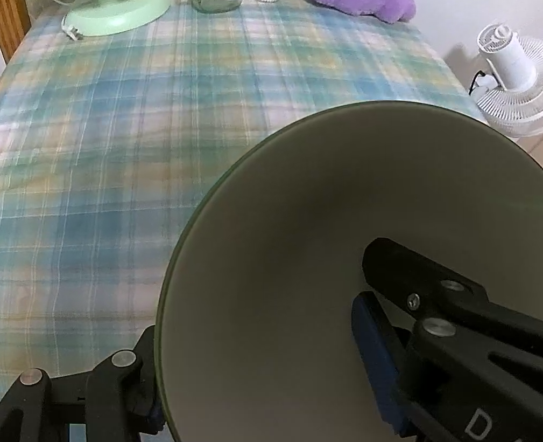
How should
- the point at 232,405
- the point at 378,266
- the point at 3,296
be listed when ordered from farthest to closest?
the point at 3,296 > the point at 378,266 > the point at 232,405

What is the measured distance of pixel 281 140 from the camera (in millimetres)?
81

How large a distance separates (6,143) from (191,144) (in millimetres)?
212

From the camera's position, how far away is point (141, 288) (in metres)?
0.23

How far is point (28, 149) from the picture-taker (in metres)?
0.26

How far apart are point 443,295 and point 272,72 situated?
0.36 meters

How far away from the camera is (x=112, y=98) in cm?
31.1

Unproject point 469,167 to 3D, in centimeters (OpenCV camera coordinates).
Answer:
(6.3, -1.7, 9.1)

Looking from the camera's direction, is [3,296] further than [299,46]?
No

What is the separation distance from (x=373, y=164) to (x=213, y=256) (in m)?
0.06

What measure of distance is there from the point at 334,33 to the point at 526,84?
0.51m

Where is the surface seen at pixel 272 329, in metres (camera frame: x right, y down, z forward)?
(0.000, 0.034, 0.099)

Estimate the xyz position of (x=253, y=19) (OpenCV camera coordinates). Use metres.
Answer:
(-0.028, -0.302, 0.431)

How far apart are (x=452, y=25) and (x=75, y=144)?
2.766 feet

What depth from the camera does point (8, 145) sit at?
261 millimetres

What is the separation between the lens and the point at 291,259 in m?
0.10

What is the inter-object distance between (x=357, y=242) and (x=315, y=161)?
0.04 m

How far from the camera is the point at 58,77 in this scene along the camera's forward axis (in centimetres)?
31.5

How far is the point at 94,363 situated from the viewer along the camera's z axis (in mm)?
195

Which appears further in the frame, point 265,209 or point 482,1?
point 482,1

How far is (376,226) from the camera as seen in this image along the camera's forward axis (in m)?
0.11

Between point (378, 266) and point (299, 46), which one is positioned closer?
point (378, 266)

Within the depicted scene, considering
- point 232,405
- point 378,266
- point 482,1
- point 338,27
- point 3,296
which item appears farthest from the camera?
point 482,1
